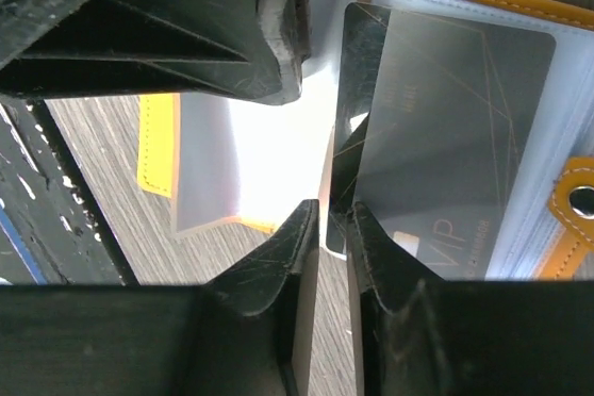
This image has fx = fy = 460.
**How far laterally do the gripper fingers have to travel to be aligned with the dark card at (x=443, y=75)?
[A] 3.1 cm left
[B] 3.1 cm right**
B

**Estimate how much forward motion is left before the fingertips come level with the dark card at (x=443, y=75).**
1.3 cm

